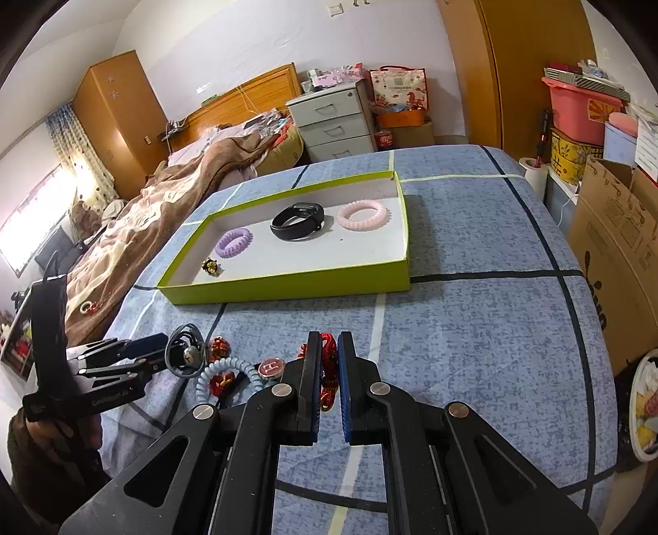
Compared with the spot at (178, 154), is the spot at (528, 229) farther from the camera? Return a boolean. false
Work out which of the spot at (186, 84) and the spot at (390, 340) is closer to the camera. the spot at (390, 340)
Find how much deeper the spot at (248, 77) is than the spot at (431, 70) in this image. 0.30 meters
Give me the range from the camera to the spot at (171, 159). 1.75 meters
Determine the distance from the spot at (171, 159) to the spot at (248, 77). 0.97 meters
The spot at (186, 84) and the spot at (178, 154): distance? 0.70 meters
